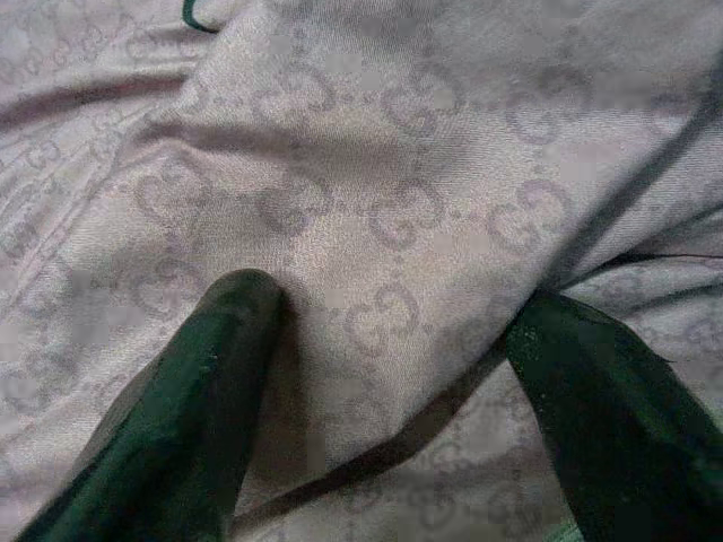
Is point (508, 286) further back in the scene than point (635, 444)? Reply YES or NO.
YES.
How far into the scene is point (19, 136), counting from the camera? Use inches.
8.6
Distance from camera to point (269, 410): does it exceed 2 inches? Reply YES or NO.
YES.
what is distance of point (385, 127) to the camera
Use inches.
3.6
